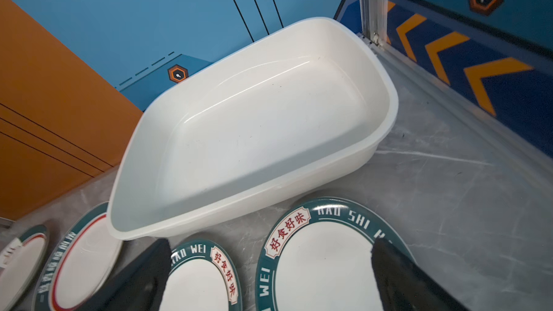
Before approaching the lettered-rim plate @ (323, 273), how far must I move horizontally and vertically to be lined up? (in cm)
6.5cm to the right, 16.5cm down
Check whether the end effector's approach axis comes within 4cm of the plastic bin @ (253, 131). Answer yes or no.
no
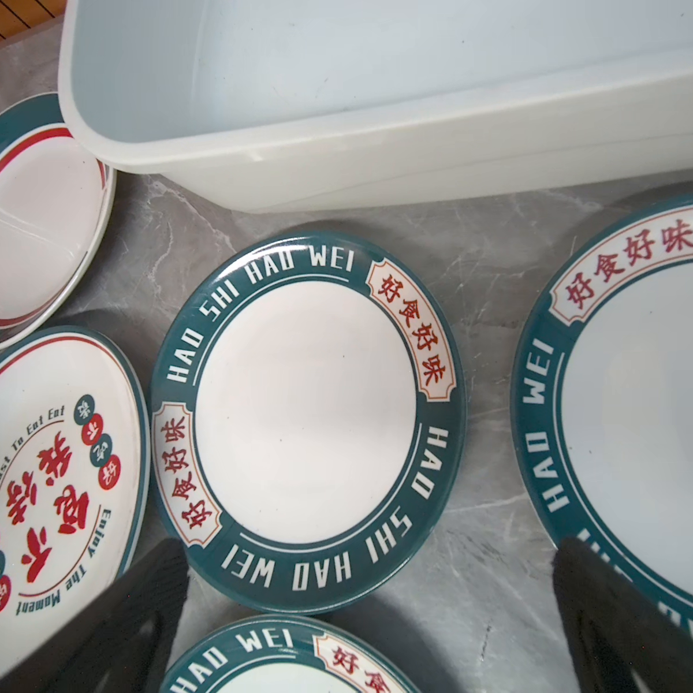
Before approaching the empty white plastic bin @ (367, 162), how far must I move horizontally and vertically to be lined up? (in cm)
0.2cm to the right, 7.5cm up
